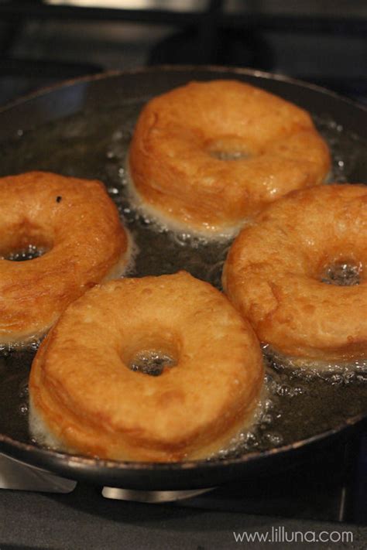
How wide is the donut @ [141, 399], for grasping purposes? A rough figure will do.
88 millimetres
Give an estimate of the overall length of the donut hole @ [152, 355]. A rough figure will do.
22 millimetres
